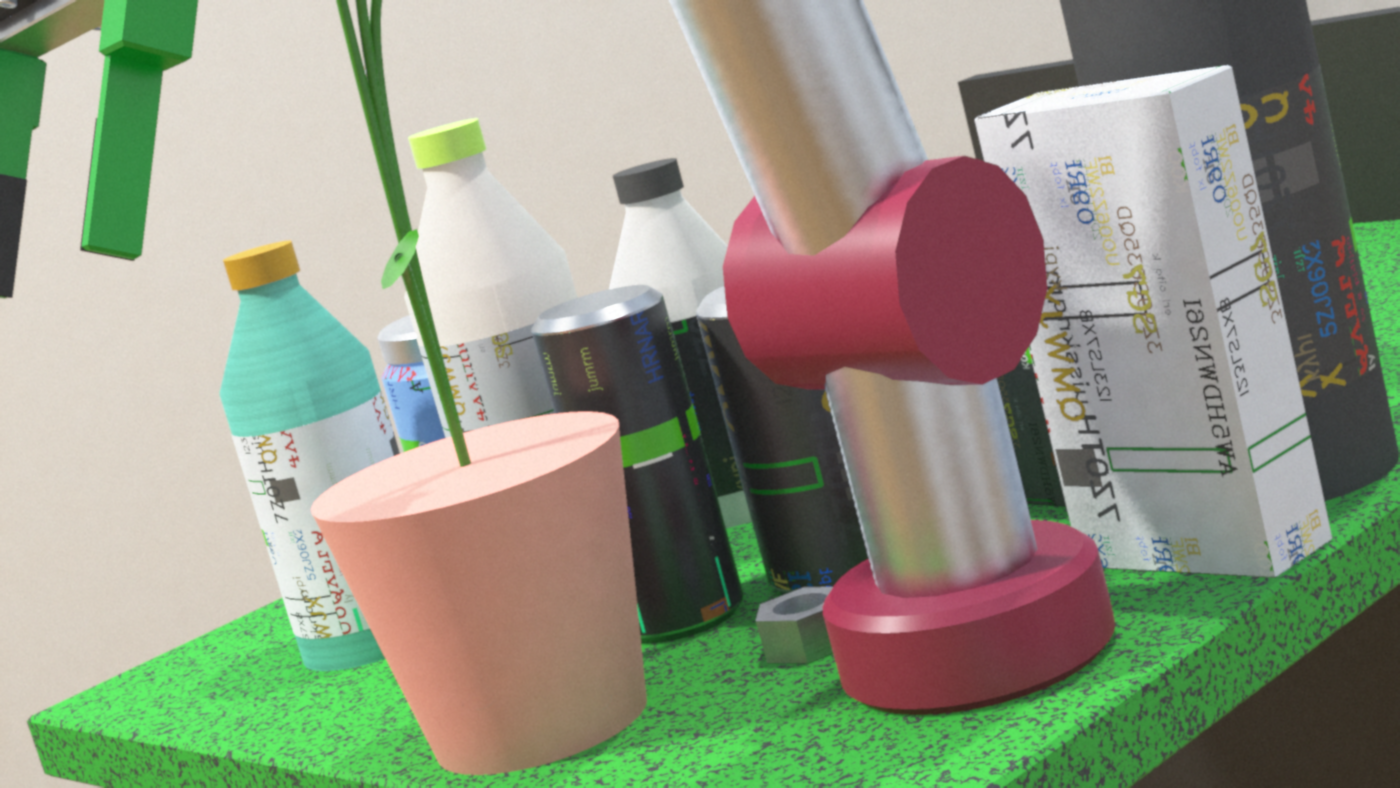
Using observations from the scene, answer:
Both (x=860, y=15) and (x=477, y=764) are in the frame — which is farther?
(x=477, y=764)

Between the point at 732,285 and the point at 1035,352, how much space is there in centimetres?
13.5

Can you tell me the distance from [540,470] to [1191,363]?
226 mm

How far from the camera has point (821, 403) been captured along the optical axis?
88.8cm

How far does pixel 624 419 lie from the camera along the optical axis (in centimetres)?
88.4

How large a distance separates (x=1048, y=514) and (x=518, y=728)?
0.832ft

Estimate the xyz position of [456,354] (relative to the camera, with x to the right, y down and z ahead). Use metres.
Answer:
(-0.100, -0.016, 0.951)

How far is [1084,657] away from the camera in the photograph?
0.76 m

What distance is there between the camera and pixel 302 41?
377.3cm

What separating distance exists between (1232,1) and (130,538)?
3061 millimetres

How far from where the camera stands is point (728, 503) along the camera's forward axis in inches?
41.04

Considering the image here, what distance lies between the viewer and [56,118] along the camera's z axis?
11.723 ft

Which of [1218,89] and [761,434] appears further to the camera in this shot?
[761,434]

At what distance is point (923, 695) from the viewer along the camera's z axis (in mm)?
754

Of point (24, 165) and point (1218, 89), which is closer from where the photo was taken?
point (24, 165)

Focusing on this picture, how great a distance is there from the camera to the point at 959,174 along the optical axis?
735mm

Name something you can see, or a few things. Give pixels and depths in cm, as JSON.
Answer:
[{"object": "nut", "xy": [795, 627], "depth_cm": 83.7}, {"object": "box", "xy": [1163, 327], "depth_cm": 79.8}]

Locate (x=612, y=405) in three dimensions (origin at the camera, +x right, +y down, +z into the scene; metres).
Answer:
(-0.033, 0.004, 0.883)
